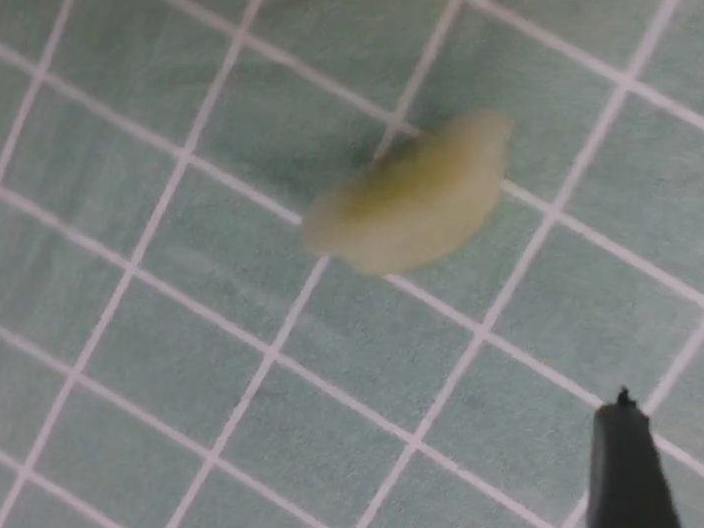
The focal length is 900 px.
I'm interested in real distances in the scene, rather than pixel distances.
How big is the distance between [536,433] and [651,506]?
0.164 m

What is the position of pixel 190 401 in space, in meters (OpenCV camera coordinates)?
(-0.048, 0.041, 0.275)

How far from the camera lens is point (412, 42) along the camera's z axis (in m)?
0.239

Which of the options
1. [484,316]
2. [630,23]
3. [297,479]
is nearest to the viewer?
[630,23]

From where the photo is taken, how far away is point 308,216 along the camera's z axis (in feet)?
0.756

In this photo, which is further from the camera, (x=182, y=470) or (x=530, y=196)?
(x=182, y=470)

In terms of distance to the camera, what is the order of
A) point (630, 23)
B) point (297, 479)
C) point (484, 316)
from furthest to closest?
1. point (297, 479)
2. point (484, 316)
3. point (630, 23)

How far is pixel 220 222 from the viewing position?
262 millimetres

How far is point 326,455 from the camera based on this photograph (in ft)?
0.874

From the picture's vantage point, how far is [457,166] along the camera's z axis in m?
0.222

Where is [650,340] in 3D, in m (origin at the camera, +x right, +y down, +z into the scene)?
(0.080, 0.021, 0.235)

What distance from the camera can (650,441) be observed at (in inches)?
3.81

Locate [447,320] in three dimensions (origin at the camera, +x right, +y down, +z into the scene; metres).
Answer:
(0.026, 0.016, 0.249)

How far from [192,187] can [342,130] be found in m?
0.048

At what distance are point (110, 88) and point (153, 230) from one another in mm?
42

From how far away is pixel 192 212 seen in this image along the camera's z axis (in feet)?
0.866

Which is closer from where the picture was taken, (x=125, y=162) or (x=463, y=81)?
(x=463, y=81)

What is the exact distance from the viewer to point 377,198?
22.5 centimetres

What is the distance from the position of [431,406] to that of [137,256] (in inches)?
3.80

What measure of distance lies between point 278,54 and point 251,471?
12.3 centimetres

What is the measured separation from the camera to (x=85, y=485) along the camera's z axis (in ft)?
0.952

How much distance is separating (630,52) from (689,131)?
25 millimetres
